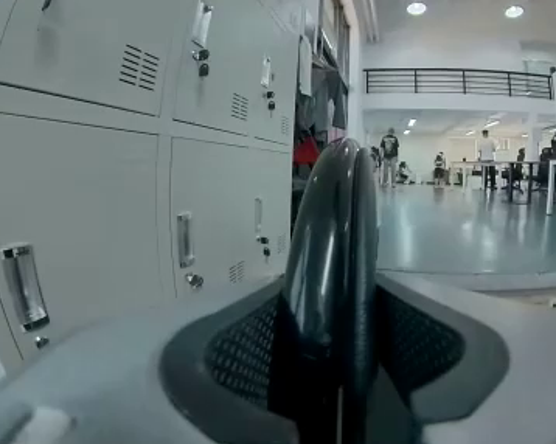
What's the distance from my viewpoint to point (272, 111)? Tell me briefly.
That's 0.70 m.
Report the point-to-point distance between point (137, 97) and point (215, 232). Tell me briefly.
Close to 0.33 m.
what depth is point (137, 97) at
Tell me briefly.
The depth is 0.31 m.
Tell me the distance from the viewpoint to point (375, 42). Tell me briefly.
It's about 5.06 m away.
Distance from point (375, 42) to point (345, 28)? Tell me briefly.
Approximately 1.13 m.
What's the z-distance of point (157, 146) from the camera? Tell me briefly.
The camera is 0.37 m from point (157, 146).
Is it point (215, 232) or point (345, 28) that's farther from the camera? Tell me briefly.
My answer is point (345, 28).
